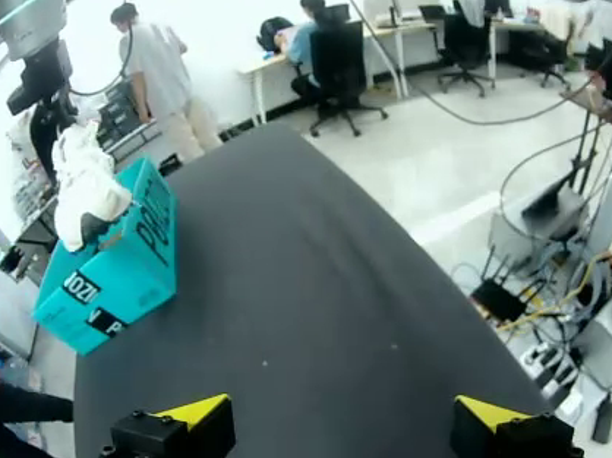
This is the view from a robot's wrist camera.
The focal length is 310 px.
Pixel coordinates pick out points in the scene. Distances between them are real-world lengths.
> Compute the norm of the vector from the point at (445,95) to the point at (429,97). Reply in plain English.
The direct distance between the point at (445,95) and the point at (429,97) works out to 22 cm.
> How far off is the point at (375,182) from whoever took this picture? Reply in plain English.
The range from the camera to the point at (375,182) is 192 cm.
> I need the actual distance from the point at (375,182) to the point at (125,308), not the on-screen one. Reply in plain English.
The point at (375,182) and the point at (125,308) sit about 168 cm from each other.
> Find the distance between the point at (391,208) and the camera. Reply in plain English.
Looking through the camera, the point at (391,208) is about 169 cm away.
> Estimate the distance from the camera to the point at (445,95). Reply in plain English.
The distance from the camera to the point at (445,95) comes out to 274 cm.
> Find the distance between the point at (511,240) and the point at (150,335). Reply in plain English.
The distance of the point at (511,240) from the point at (150,335) is about 110 cm.
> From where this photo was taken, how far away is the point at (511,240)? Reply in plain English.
The z-distance from the camera to the point at (511,240) is 92 cm.
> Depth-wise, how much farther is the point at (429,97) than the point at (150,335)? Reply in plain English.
Relative to the point at (150,335), the point at (429,97) is further back by 222 cm.
